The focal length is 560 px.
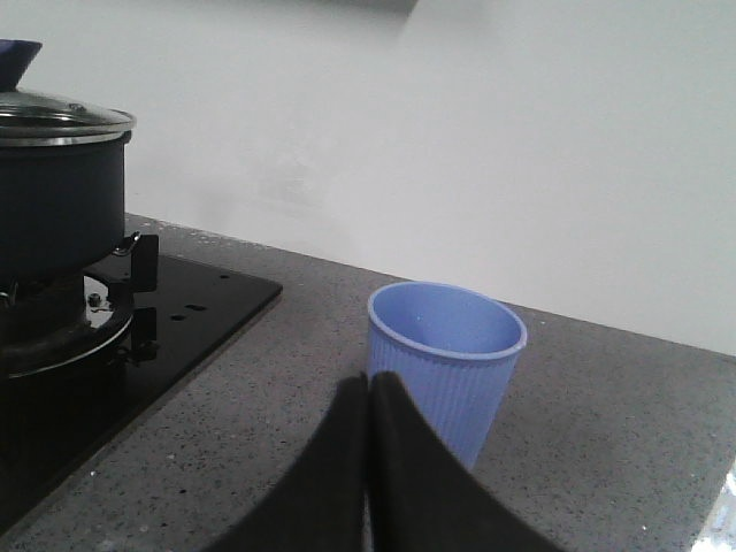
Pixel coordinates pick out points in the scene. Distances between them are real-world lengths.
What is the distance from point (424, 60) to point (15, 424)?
16.63 inches

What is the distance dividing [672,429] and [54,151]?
445mm

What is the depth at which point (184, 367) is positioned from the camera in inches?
15.16

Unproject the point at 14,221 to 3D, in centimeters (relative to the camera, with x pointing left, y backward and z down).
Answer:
(20.2, -32.1, -2.4)

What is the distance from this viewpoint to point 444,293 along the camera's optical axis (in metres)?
0.321

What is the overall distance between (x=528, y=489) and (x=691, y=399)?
0.208 m

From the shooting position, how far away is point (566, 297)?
55.9 cm

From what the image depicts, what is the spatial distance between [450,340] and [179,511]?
16.6cm

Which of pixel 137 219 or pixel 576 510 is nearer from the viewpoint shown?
pixel 576 510

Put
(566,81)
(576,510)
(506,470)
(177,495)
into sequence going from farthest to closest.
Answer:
1. (566,81)
2. (506,470)
3. (576,510)
4. (177,495)

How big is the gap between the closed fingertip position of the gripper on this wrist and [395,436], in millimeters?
31

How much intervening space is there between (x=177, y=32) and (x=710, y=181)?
20.53 inches

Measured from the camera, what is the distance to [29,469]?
28.6 centimetres

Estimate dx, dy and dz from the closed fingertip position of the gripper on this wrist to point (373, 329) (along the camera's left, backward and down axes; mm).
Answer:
(0, -155, 0)

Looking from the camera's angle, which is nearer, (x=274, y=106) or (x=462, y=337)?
(x=462, y=337)

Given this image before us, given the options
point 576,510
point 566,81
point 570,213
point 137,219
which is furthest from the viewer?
point 137,219

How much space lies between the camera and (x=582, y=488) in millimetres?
337

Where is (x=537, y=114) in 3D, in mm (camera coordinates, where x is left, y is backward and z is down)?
(-148, -508, -134)

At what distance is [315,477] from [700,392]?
1.588 feet

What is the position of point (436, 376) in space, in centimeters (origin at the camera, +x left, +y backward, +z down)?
(-2.9, -25.6, 5.1)

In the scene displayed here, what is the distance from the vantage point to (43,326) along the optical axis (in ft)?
1.219

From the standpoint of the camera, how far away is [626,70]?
0.477 metres

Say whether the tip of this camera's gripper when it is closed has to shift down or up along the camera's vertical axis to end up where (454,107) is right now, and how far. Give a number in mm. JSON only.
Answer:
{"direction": "up", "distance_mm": 178}

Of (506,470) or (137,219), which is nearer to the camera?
(506,470)

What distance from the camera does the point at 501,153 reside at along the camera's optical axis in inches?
20.78

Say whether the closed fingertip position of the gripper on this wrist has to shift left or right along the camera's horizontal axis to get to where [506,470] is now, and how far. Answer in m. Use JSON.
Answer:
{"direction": "right", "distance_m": 0.080}

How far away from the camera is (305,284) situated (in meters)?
0.550
